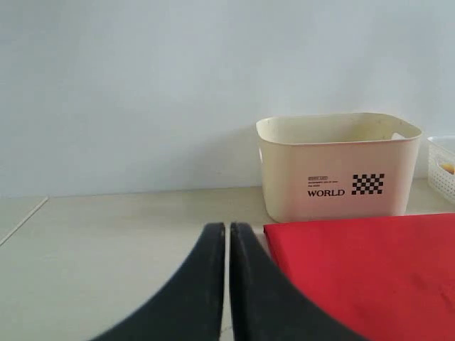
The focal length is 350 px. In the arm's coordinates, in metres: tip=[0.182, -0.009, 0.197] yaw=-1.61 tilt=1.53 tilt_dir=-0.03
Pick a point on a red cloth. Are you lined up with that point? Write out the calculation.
Red cloth: pixel (379, 273)
Spot straight below the gripper: below the image
Error right in the image: about 0.170 m
Error up in the image: about 0.240 m
Image right, in the arm's axes = (cos(yaw), sin(yaw)) = (cos(-1.61), sin(-1.61)) = (-0.039, -0.999)
Image up, in the arm's axes = (-sin(yaw), cos(yaw)) = (0.999, -0.039)
Move = error right * image right + error up * image up = 0.170 * (-0.039, -0.999) + 0.240 * (0.999, -0.039) = (0.233, -0.179) m
Goal = tip + move = (0.182, -0.009) + (0.233, -0.179) = (0.415, -0.188) m
Length of the move = sqrt(0.233^2 + (-0.179)^2) = 0.294 m
Lined up (within 0.02 m)? 0.294 >= 0.02, so no
